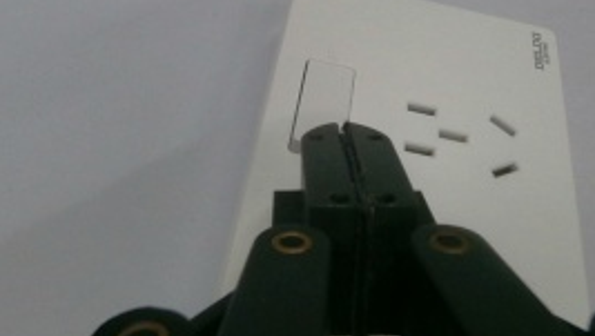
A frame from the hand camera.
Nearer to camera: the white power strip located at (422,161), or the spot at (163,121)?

white power strip located at (422,161)

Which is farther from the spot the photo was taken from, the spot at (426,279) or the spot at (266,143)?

spot at (266,143)

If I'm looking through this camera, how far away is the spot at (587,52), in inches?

7.3

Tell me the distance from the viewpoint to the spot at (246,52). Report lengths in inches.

6.4

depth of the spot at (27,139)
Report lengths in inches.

5.5

